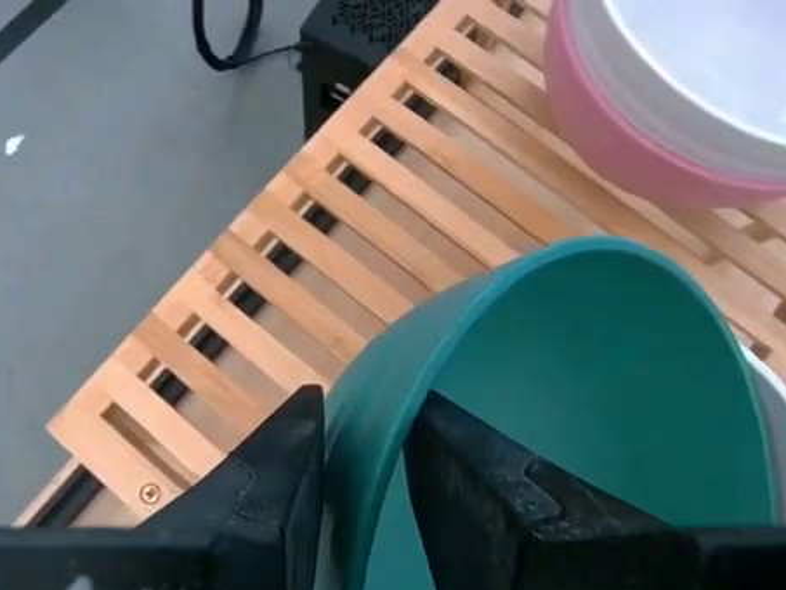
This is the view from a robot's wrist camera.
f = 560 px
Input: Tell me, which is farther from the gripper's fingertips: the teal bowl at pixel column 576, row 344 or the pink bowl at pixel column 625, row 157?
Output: The pink bowl
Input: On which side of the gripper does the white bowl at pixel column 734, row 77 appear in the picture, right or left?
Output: Right
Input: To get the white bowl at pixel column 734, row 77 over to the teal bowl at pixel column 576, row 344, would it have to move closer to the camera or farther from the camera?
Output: Closer
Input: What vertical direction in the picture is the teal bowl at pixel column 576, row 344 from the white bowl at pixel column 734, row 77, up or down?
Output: Down
